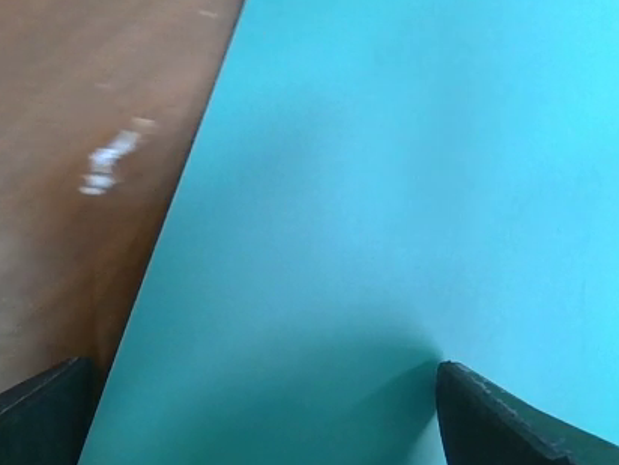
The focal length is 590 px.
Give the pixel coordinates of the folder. x=452, y=137
